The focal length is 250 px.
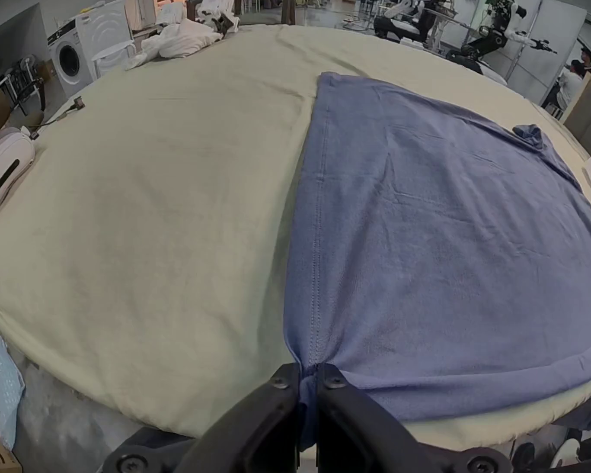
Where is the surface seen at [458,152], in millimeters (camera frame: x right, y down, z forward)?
(223, -122, 280)

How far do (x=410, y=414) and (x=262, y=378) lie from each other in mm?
99

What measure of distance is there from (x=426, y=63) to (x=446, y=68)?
4.32 inches

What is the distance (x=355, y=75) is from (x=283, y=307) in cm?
44.8

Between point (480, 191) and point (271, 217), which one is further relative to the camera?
point (480, 191)

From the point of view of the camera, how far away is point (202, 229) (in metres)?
0.191

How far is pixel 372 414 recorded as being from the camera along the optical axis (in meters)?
0.062

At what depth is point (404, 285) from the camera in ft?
0.545

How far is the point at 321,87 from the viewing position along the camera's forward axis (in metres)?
0.346

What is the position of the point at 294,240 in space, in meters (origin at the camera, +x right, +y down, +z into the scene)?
(-0.001, 0.003, 0.182)

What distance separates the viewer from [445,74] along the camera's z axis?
0.527 m

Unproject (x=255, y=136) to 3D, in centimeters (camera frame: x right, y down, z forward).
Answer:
(-4.5, -11.3, 26.2)

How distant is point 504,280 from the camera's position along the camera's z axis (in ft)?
0.573

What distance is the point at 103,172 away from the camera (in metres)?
0.234

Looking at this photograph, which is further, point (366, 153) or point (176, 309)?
point (366, 153)

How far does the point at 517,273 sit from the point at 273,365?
0.249m

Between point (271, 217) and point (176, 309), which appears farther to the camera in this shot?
point (271, 217)

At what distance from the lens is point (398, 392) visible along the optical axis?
0.124 metres

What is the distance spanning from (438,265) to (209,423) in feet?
0.666

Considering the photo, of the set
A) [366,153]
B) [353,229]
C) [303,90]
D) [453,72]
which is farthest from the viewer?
[453,72]

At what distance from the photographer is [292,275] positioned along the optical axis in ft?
0.538

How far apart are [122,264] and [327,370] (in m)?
0.178

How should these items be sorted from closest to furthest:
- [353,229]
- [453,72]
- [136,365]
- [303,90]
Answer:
[136,365] → [353,229] → [303,90] → [453,72]
